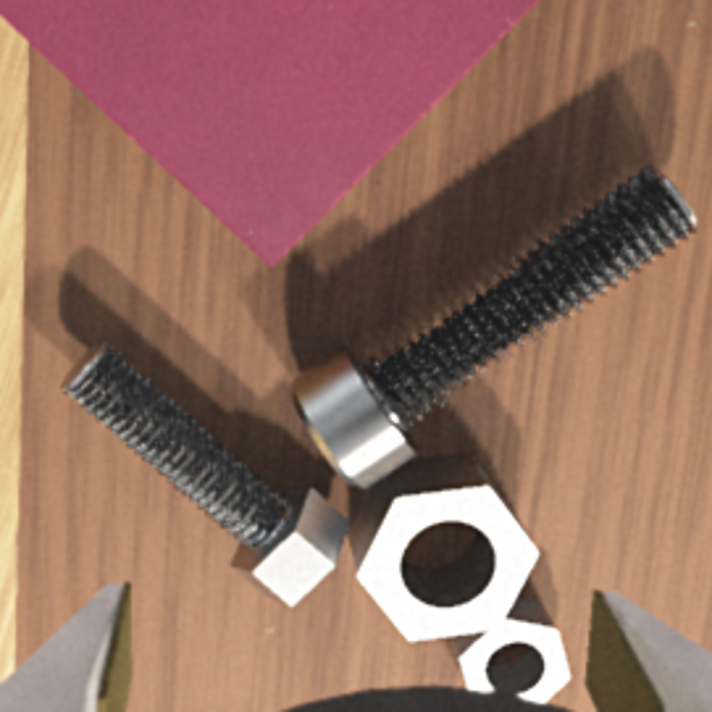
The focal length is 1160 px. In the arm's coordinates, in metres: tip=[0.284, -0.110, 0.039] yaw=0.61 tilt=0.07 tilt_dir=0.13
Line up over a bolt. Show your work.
Bolt: pixel (206, 471)
Where the gripper would land: (283, 316)
Gap right in the picture ~ -0.019 m
Gap up in the picture ~ -0.032 m
Picture right, in the arm's axes = (cos(yaw), sin(yaw)) = (cos(0.61), sin(0.61)) = (0.820, 0.573)
Picture up, in the arm's axes = (-sin(yaw), cos(yaw)) = (-0.573, 0.820)
Move = gap right * picture right + gap up * picture up = -0.019 * (0.820, 0.573) + (-0.032) * (-0.573, 0.820) = (0.003, -0.037) m
Target = tip + move = (0.284, -0.110) + (0.003, -0.037) = (0.287, -0.147) m
Length of the move = sqrt(0.003**2 + (-0.037)**2) = 0.037 m
Lined up before the move (within 0.02 m)? 0.037 >= 0.02, so no
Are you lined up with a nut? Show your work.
Nut: pixel (450, 584)
Where the gripper would land: (283, 316)
Gap right in the picture ~ 0.044 m
Gap up in the picture ~ -0.068 m
Picture right, in the arm's axes = (cos(yaw), sin(yaw)) = (cos(0.61), sin(0.61)) = (0.820, 0.573)
Picture up, in the arm's axes = (-sin(yaw), cos(yaw)) = (-0.573, 0.820)
Move = gap right * picture right + gap up * picture up = 0.044 * (0.820, 0.573) + (-0.068) * (-0.573, 0.820) = (0.075, -0.031) m
Target = tip + move = (0.284, -0.110) + (0.075, -0.031) = (0.359, -0.141) m
Length of the move = sqrt(0.075**2 + (-0.031)**2) = 0.081 m
Lined up (within 0.02 m)? 0.081 >= 0.02, so no
